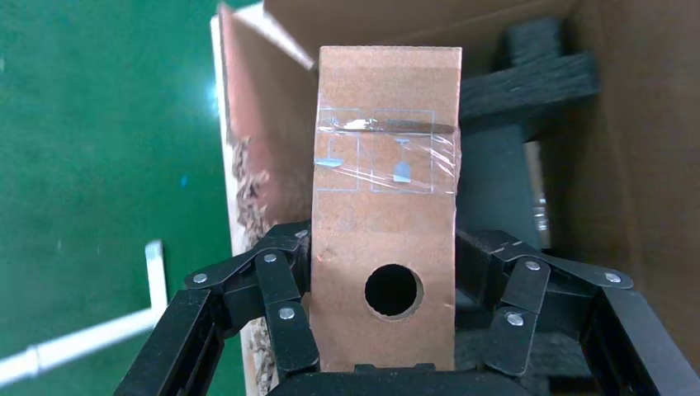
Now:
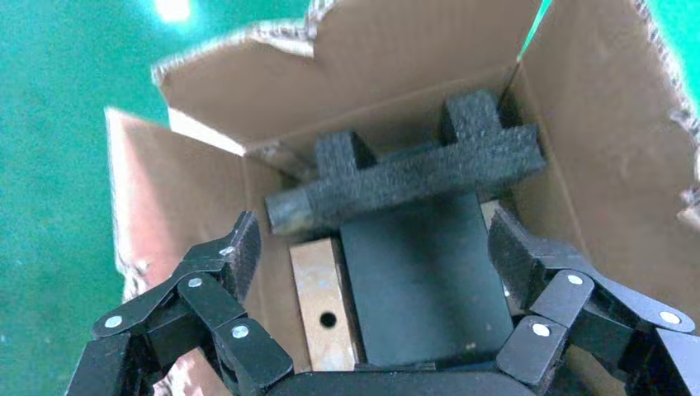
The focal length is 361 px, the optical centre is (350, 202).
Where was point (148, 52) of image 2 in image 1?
out of view
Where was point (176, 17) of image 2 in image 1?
out of view
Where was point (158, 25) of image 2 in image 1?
out of view
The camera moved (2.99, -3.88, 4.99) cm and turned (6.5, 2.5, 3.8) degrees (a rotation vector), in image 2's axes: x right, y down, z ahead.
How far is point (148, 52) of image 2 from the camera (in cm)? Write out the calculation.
In image 1: out of view, so can't triangulate
Depth by eye ≈ 42.1 cm
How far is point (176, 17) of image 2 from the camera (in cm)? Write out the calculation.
In image 1: out of view, so can't triangulate
Depth by eye ≈ 41.3 cm
